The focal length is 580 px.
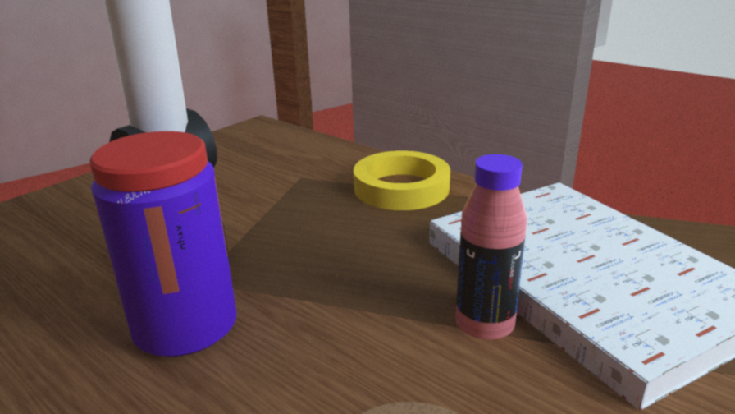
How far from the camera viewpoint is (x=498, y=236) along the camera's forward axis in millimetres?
381

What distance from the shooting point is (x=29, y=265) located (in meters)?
0.526

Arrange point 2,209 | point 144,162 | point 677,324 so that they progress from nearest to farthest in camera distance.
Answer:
point 144,162, point 677,324, point 2,209

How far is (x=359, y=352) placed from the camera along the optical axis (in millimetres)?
413

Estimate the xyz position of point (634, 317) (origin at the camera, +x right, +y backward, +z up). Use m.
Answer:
(0.186, -0.403, -0.077)

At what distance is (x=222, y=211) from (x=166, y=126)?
0.177 meters

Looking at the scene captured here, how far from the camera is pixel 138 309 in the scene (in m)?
0.391

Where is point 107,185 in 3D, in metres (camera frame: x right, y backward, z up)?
(-0.159, -0.353, 0.013)

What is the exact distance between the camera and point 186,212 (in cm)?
36.6

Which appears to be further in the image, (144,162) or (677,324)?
(677,324)

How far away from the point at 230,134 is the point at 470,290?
1.703ft

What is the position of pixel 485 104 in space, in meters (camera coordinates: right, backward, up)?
(0.359, -1.760, 0.311)

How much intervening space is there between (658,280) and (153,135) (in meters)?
0.387

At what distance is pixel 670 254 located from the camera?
47.3 cm

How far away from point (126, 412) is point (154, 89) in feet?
0.746

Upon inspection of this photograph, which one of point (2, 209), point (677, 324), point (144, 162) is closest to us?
point (144, 162)

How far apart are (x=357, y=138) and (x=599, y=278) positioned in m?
1.772

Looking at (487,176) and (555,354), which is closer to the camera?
(487,176)

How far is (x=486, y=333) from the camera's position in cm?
41.9

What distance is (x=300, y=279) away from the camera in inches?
19.50

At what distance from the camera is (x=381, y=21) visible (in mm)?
1902

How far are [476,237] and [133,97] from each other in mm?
274

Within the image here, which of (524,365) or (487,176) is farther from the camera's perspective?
(524,365)
